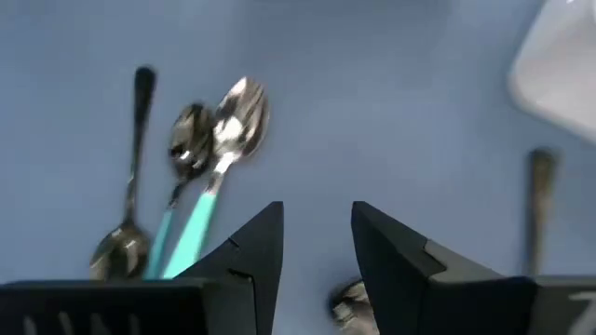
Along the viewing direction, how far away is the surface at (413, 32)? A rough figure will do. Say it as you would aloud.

Twenty-two centimetres.

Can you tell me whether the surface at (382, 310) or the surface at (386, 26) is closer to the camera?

The surface at (382, 310).

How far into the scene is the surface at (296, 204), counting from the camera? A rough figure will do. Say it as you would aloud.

Twenty-one centimetres.

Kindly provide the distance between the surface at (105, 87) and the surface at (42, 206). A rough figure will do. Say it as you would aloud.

Ten centimetres.

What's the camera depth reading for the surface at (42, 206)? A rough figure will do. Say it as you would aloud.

Twenty-two centimetres.

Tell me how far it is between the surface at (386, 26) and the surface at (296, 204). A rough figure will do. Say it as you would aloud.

Fifteen centimetres.

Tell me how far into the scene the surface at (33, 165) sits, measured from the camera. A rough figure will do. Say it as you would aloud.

Twenty-two centimetres.

